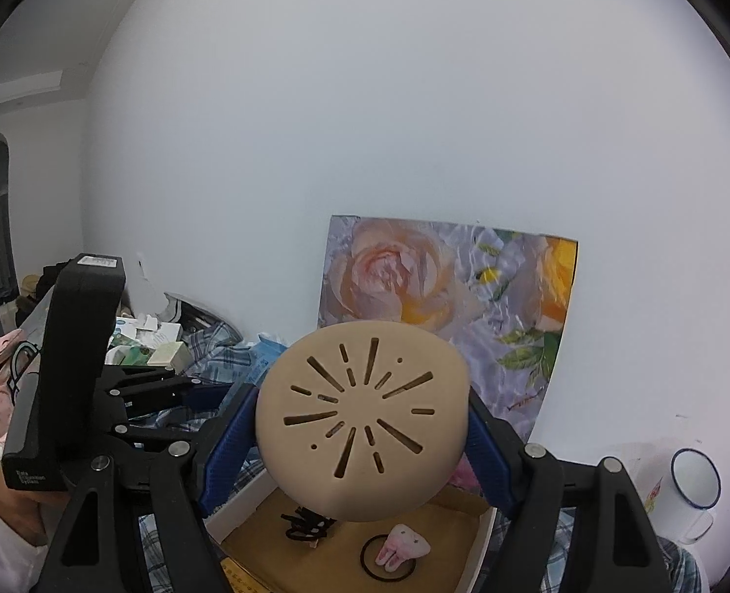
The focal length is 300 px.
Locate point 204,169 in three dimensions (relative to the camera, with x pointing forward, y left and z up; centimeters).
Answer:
(52.0, 32.8, 26.8)

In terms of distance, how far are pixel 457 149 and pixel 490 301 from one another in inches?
6.60

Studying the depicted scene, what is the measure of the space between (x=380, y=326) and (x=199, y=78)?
0.721m

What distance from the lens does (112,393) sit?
4.98 inches

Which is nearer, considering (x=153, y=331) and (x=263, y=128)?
(x=263, y=128)

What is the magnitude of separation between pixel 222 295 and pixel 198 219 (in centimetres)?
17.9

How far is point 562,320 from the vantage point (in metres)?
0.243

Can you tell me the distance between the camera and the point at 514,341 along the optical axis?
0.269 metres

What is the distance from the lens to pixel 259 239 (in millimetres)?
481

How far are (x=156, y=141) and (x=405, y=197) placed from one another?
0.760 m

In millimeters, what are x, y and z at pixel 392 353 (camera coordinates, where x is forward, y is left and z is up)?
(106, -10, -20)

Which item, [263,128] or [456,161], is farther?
[263,128]

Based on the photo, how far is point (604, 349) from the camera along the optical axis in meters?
0.256

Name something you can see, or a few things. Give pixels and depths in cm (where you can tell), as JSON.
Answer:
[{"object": "white enamel mug", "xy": [695, 486]}, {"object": "small pink plush", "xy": [402, 545], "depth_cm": 20.7}, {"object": "black hair ties", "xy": [306, 528]}]

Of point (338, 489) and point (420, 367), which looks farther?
point (420, 367)

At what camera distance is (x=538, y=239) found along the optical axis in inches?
9.97

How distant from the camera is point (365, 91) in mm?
320

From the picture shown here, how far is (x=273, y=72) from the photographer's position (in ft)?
1.233
